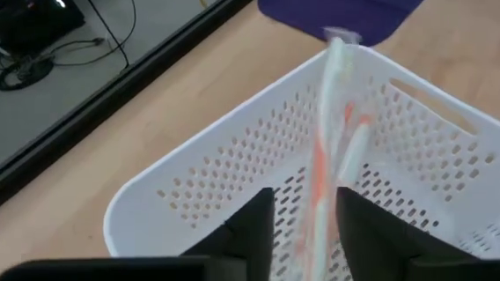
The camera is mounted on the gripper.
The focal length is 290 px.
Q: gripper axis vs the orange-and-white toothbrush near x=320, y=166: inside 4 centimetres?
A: Yes
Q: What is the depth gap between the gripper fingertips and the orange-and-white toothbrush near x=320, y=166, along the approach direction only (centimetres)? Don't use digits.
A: Seven centimetres
